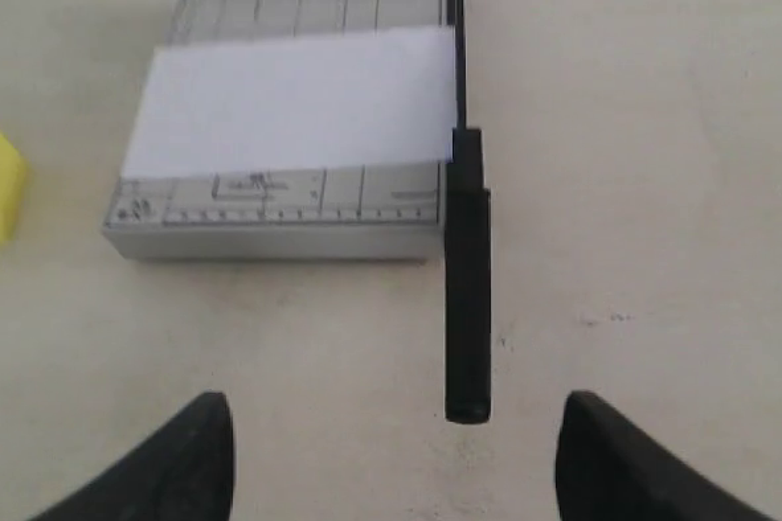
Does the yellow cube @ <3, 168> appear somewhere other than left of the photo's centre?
No
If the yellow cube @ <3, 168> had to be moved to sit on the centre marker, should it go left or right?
Right
